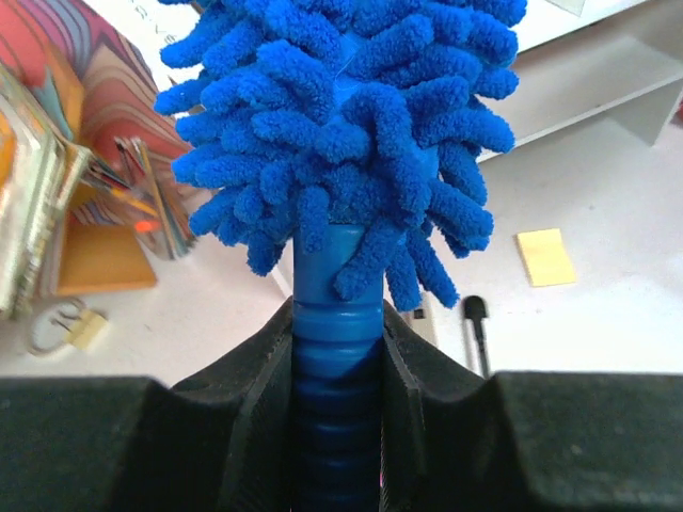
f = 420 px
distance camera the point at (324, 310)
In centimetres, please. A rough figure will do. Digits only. 10
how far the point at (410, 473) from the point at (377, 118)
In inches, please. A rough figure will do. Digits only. 3
